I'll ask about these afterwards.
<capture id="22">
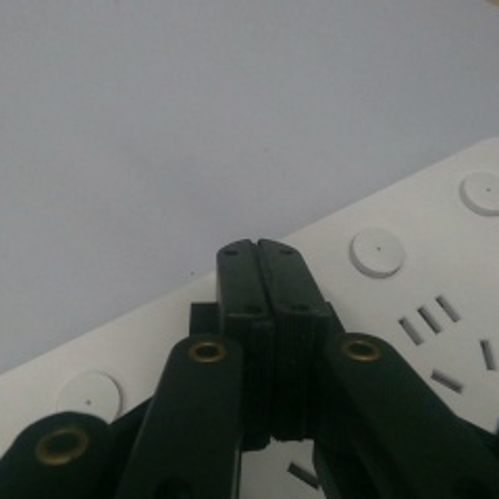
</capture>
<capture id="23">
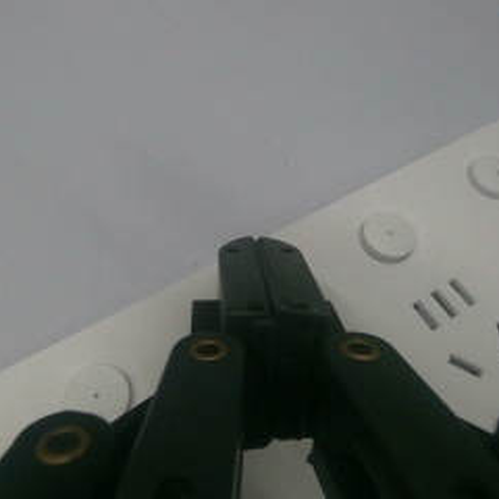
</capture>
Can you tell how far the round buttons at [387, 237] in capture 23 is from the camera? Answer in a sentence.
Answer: The round buttons at [387, 237] in capture 23 sits about 12.0 cm away.
